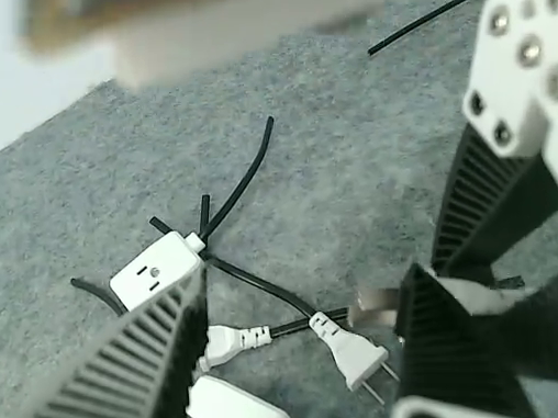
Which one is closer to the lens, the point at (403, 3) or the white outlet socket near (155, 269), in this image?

white outlet socket near (155, 269)

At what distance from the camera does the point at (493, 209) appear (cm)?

12.5

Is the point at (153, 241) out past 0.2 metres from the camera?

yep

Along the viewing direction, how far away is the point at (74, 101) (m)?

0.469

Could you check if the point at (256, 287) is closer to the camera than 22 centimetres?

nope

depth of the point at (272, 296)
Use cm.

28.1

